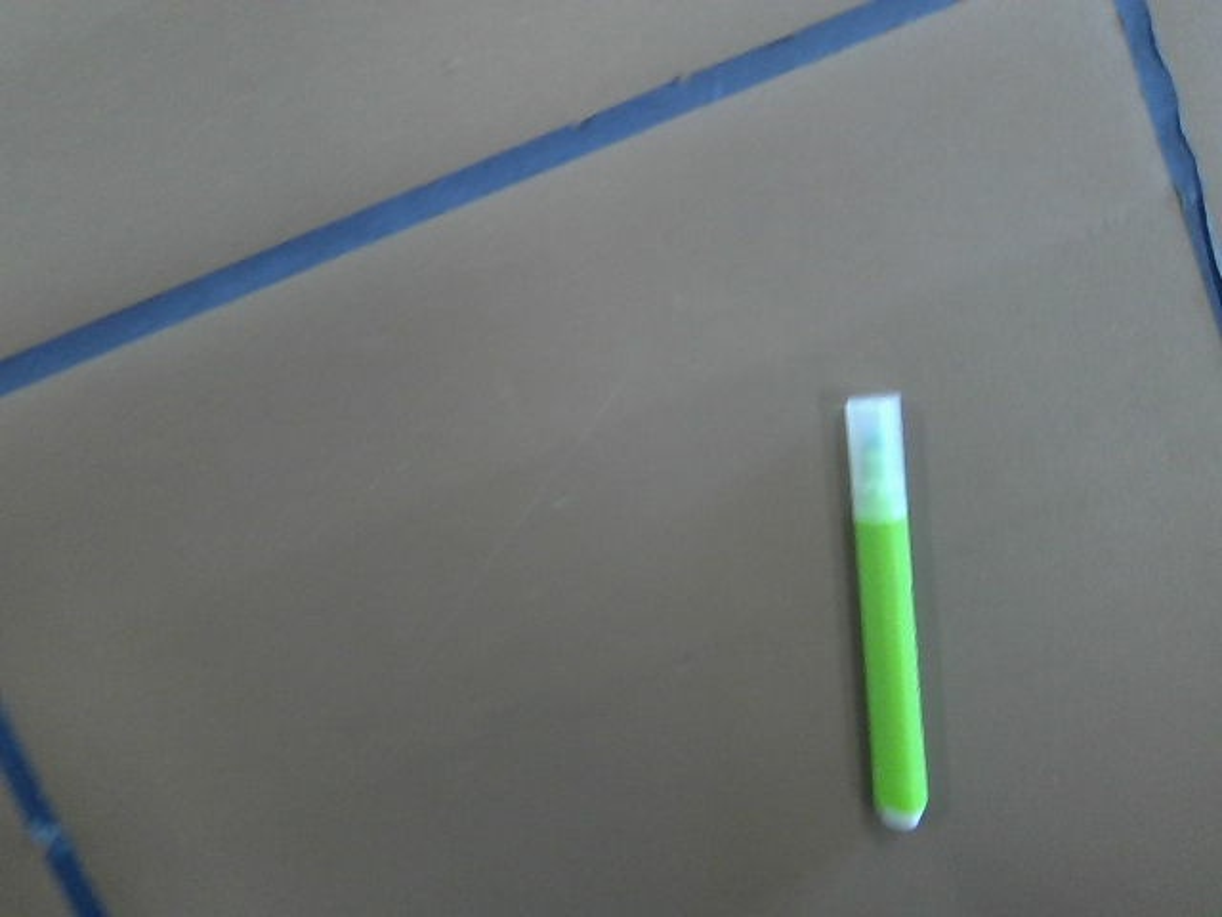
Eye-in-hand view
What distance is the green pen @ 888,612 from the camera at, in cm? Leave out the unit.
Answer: 26.3
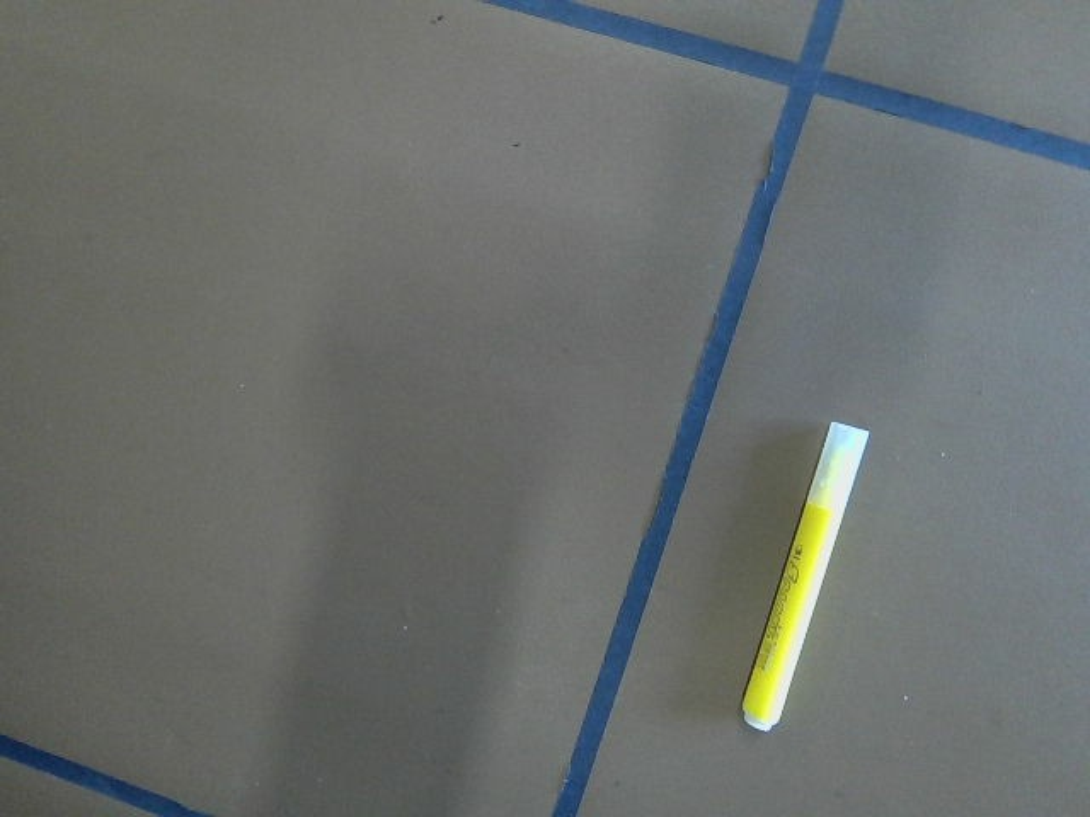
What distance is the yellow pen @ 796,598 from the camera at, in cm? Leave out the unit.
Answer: 32.8
